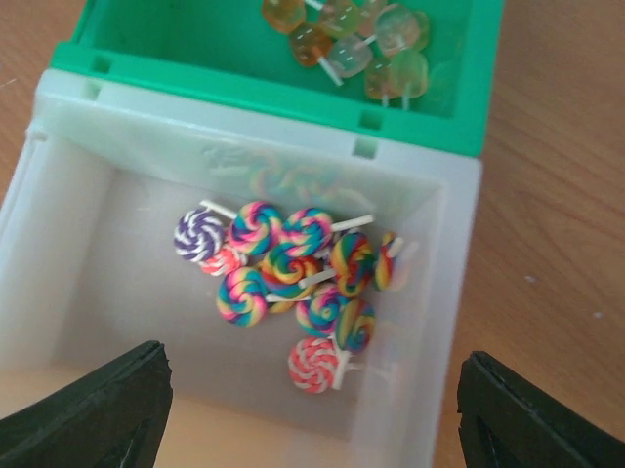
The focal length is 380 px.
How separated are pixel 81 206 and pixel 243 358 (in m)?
0.10

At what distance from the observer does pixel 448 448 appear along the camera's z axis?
173 mm

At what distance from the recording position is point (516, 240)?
19.0 cm

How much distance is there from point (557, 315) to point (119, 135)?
20.9cm

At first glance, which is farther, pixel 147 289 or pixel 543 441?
pixel 147 289

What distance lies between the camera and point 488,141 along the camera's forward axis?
0.20m

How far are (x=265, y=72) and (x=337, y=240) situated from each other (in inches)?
4.10

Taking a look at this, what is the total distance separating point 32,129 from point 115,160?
3.3 cm

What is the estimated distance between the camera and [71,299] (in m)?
0.18

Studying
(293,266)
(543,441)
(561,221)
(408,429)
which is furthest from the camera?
(561,221)

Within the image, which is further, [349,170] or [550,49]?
[550,49]

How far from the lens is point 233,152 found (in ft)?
0.43

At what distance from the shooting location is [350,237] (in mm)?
166

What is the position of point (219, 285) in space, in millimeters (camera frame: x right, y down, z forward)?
(-45, 25, 184)

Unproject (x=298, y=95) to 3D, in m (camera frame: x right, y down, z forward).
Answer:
(-0.005, -0.044, 0.120)

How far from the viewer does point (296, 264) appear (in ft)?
0.55

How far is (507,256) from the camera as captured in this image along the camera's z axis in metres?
0.19
